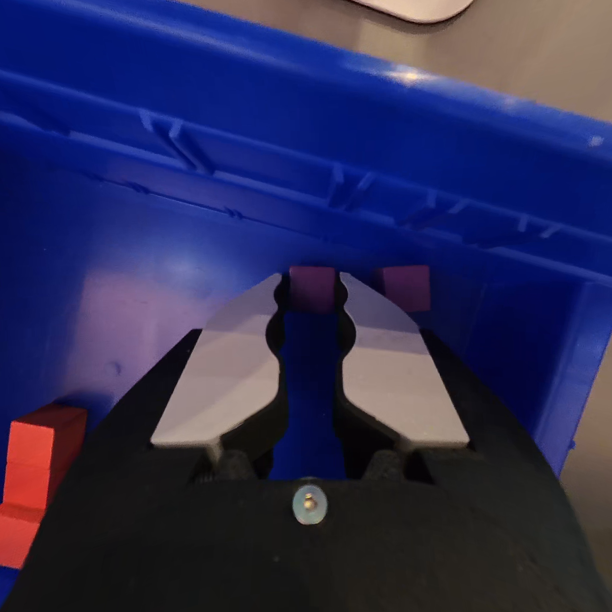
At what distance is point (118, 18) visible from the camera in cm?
4.3

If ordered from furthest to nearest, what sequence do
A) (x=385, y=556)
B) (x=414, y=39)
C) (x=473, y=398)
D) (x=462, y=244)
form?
1. (x=414, y=39)
2. (x=462, y=244)
3. (x=473, y=398)
4. (x=385, y=556)

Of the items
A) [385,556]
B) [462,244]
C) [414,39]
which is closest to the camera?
[385,556]

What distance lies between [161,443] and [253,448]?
21 mm

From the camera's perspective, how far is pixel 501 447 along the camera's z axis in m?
0.061

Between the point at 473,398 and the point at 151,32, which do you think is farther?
the point at 473,398

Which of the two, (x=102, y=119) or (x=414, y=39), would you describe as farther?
(x=414, y=39)

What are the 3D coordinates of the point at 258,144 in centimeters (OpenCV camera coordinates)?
(-1.1, -3.8, 6.8)

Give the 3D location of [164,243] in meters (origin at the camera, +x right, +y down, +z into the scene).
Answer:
(-0.070, -0.031, 0.146)

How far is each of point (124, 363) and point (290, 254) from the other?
0.103 metres

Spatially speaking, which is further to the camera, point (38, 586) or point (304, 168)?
point (304, 168)

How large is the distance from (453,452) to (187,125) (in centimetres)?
9.2

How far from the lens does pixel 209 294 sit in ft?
0.488

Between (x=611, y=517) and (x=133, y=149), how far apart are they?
28.6 cm

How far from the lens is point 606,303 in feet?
0.319

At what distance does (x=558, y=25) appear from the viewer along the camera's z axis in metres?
0.132

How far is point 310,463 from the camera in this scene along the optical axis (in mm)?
158

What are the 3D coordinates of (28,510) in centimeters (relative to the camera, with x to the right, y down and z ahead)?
(-12.7, 9.4, 13.9)

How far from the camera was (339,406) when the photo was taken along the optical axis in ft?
0.240

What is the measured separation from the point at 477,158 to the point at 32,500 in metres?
0.214

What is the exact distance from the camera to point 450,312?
147 mm

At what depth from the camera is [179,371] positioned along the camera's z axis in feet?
0.259

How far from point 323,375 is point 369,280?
55mm
